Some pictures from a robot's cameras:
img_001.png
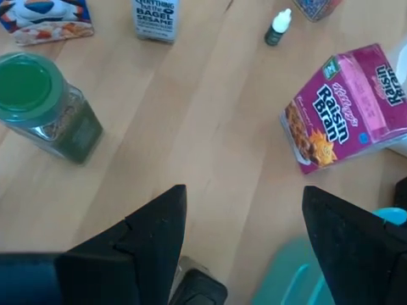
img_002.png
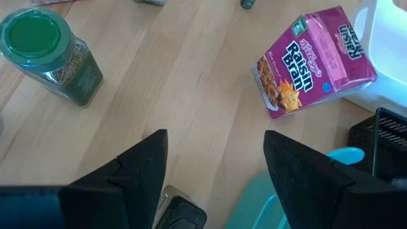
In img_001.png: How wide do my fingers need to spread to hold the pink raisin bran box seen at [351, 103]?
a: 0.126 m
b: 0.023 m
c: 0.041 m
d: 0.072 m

d

